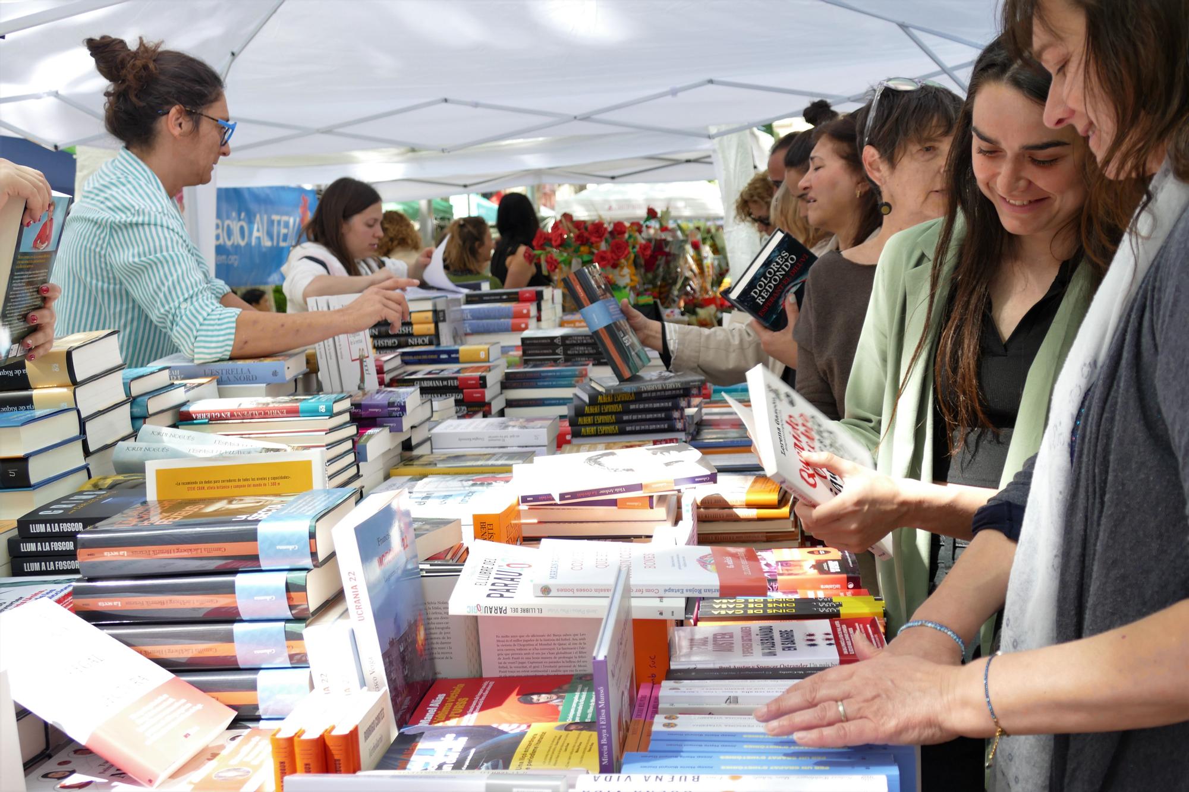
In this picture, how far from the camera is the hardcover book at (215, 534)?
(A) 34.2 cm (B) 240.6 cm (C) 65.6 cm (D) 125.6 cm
(D)
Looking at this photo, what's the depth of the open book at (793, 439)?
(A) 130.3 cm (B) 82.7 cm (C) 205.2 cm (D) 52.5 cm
(A)
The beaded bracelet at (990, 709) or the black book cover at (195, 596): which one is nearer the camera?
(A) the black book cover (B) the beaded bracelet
(B)
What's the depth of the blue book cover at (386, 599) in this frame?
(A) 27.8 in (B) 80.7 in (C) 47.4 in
(C)
